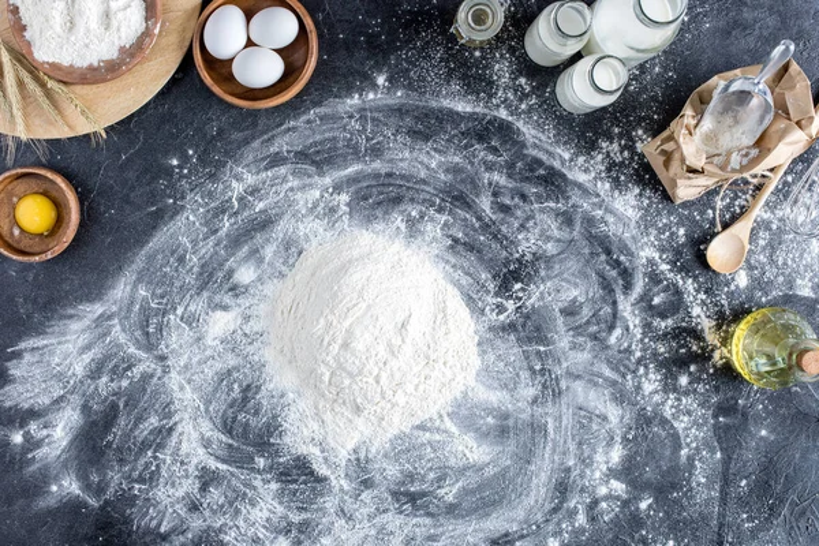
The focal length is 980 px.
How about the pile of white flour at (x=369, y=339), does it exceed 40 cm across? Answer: No
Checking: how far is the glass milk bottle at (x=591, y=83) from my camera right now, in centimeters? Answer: Approximately 104.8 cm.
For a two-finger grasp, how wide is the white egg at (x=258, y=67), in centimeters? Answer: It's about 4.2 cm across.
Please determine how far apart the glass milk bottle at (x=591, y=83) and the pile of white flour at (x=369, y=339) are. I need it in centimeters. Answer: Looks like 36.2 cm.
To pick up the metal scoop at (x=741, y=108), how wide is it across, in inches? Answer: It's about 2.6 in across.
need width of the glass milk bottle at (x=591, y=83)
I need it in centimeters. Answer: roughly 5.7 cm
